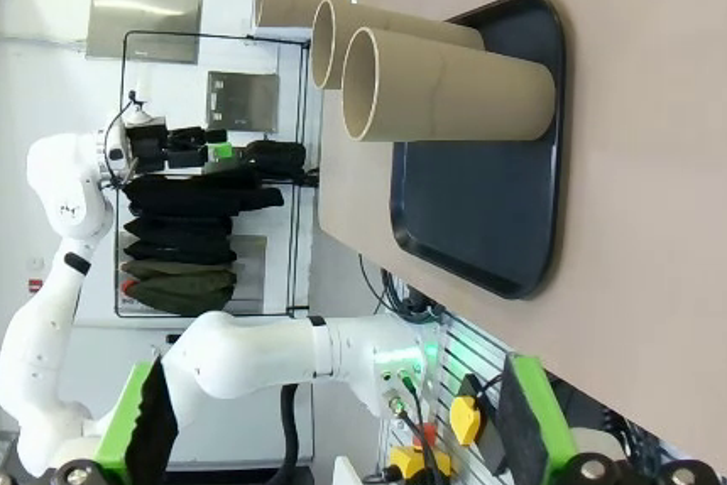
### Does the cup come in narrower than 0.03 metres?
nope

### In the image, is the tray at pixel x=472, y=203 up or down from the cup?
down

